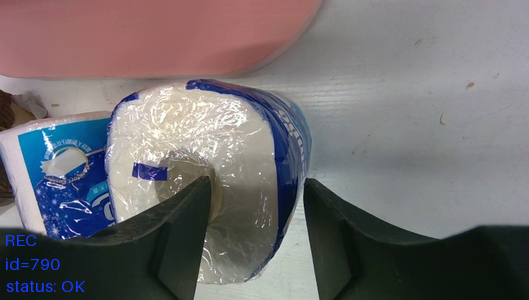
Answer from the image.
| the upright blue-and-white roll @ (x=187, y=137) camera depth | 13 cm |
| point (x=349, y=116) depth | 21 cm |
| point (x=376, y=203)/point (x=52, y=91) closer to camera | point (x=376, y=203) |
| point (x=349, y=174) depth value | 22 cm |
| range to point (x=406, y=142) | 20 cm |
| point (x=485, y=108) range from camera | 19 cm |
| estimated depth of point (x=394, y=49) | 20 cm |
